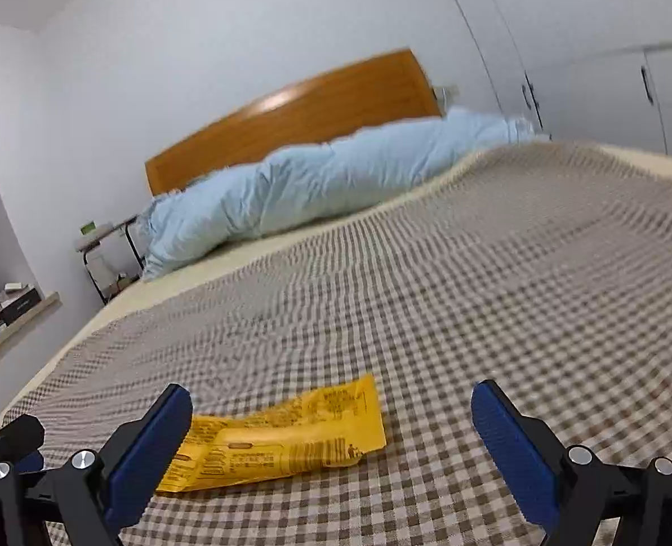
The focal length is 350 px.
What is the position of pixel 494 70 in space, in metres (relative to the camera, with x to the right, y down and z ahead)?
(0.954, -1.233, 1.679)

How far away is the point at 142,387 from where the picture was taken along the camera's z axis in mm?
422

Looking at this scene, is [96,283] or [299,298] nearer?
[299,298]

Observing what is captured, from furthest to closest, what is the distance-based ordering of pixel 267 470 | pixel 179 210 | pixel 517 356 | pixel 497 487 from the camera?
pixel 179 210
pixel 517 356
pixel 267 470
pixel 497 487

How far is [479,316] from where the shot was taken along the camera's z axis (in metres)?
0.301

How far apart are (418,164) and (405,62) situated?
1321 millimetres

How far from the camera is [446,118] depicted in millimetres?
888

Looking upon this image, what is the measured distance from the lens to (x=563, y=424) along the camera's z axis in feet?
0.531

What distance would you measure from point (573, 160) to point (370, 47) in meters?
1.654

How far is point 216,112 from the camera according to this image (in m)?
1.864

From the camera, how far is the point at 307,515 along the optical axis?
17.0cm

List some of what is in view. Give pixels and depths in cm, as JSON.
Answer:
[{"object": "small black rack", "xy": [110, 262], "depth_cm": 187.5}]

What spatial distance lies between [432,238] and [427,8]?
1.998 meters

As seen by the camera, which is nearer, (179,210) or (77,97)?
(179,210)

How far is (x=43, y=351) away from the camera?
1300 mm

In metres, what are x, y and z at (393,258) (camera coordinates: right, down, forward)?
(0.084, -0.022, 0.503)

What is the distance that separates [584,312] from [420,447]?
18.1cm

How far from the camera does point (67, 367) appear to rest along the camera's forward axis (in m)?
0.633
